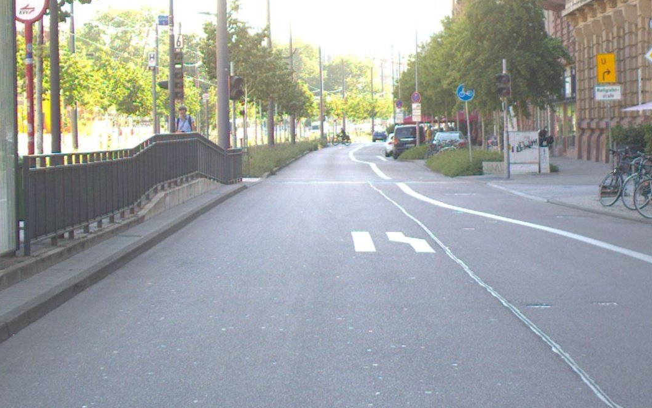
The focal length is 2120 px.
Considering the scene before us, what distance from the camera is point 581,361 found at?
46.7 feet

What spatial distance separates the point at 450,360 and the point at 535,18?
2334 inches

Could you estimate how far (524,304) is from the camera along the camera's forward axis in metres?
18.9

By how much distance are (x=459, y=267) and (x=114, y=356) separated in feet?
33.0

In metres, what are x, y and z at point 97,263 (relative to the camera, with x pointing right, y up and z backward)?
(-2.35, -0.60, -21.85)

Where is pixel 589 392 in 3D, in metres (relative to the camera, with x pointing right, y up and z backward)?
(1.56, -1.11, -12.58)

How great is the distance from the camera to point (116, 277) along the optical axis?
20.8m

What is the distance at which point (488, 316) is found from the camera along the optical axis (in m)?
17.7

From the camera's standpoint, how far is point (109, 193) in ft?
84.3

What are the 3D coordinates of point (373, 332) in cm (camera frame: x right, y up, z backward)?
(36, -97, -1613)

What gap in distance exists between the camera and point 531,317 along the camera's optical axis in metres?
17.7

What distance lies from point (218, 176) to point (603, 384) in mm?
32531

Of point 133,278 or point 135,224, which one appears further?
point 135,224

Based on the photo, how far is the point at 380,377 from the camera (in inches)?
521

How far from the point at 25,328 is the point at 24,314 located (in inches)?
39.9

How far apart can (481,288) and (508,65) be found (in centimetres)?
5249

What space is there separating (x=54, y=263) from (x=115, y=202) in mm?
6523

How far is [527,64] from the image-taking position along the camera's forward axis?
71.9 metres

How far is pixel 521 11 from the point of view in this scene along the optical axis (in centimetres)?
7286
